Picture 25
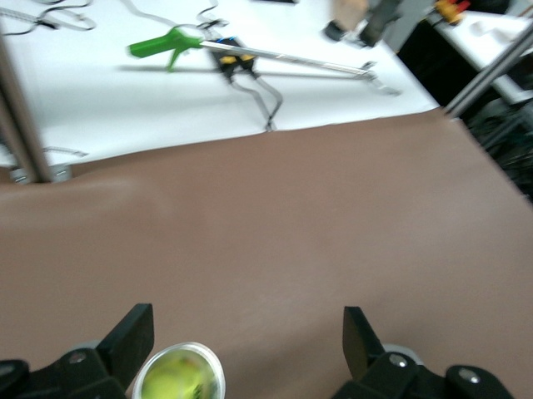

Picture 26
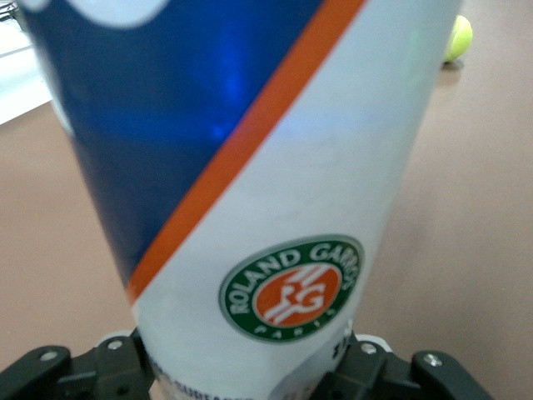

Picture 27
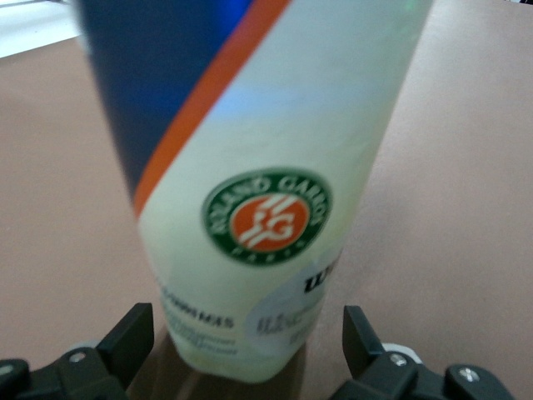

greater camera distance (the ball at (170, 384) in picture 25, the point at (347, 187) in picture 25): point at (347, 187) in picture 25
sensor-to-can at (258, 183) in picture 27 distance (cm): 6
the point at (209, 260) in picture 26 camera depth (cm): 7
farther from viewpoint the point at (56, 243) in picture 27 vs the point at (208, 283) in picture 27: point at (56, 243) in picture 27
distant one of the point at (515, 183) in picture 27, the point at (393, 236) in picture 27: point at (515, 183) in picture 27
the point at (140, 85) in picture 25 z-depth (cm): 74
